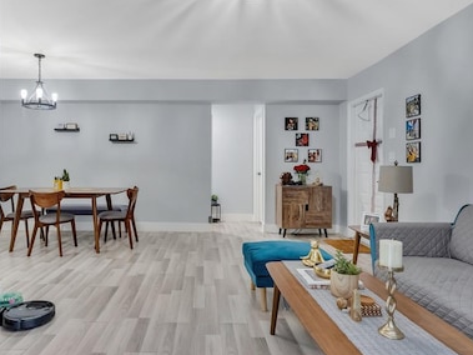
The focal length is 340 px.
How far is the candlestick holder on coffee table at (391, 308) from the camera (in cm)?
151.0
